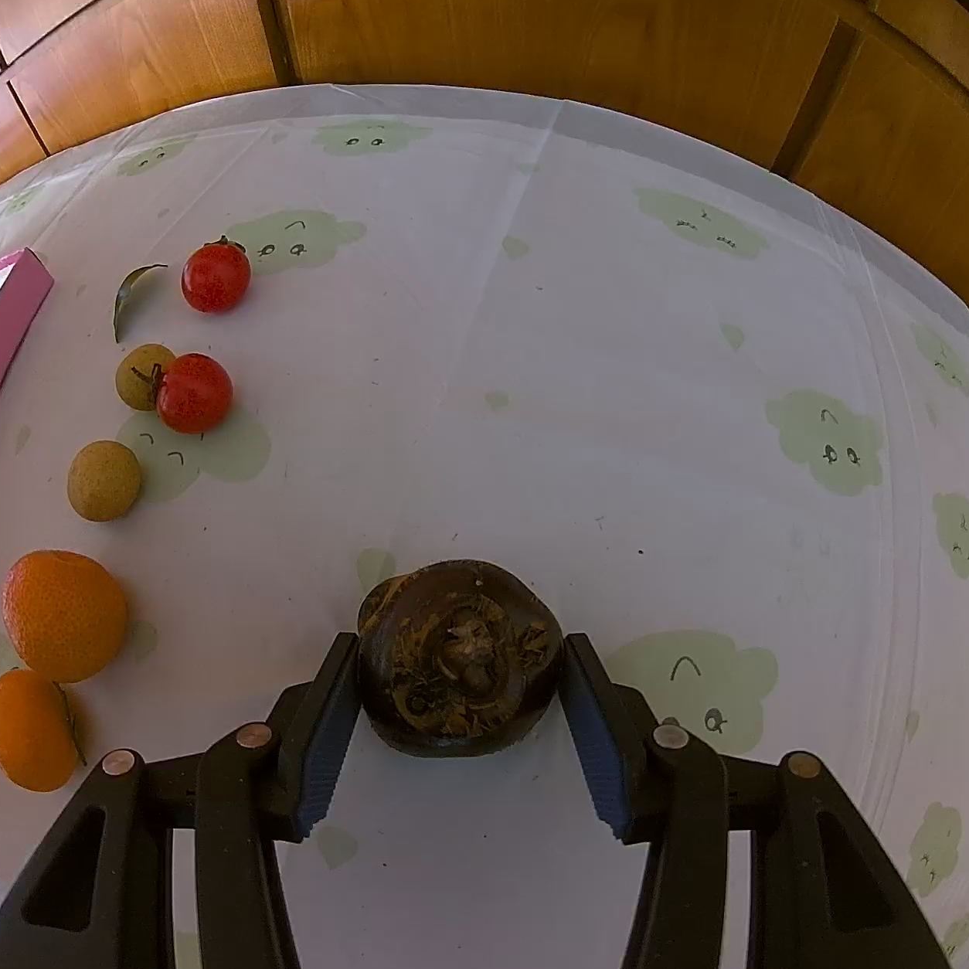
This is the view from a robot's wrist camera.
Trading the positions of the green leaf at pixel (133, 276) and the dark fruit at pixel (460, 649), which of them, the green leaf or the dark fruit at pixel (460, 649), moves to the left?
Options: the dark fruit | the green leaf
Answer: the dark fruit
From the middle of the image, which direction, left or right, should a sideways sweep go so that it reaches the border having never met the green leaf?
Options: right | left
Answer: right
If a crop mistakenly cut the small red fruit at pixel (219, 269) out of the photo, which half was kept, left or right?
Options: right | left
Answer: right
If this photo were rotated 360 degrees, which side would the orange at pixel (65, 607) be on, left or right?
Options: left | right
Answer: left
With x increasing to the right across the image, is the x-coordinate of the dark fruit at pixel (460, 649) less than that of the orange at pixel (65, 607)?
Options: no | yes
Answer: no
